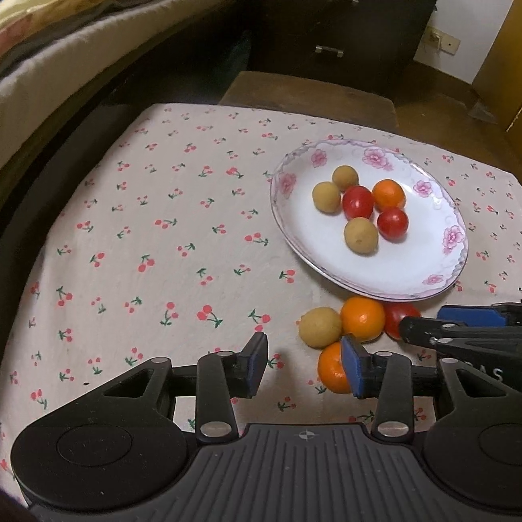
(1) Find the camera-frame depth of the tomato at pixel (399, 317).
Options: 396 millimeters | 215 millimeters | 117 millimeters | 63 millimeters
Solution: 215 millimeters
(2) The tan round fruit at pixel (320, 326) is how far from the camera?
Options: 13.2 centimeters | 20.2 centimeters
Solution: 20.2 centimeters
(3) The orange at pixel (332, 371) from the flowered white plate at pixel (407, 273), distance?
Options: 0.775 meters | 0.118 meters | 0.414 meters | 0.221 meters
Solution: 0.118 meters
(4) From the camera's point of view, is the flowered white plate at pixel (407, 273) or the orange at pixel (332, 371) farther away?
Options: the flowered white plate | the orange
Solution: the flowered white plate
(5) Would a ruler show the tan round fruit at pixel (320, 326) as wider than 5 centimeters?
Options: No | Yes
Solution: No
